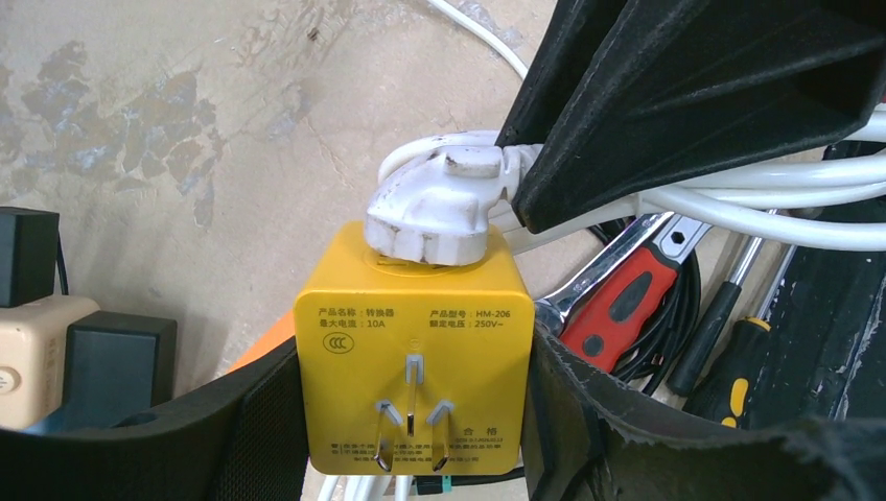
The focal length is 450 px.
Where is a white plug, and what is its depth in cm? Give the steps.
Pixel: (433, 214)
Edge pixels: (452, 146), (452, 264)
Span in the image = 264 - 146 = 118 px
Real span: about 3.0 cm
Depth = focal length * real span / span in the image = 450 * 3.0 / 118 = 11.4 cm
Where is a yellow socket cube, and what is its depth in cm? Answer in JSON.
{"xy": [413, 313], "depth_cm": 10.9}
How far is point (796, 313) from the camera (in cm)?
30.1
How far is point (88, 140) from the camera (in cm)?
30.9
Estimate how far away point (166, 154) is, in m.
0.309
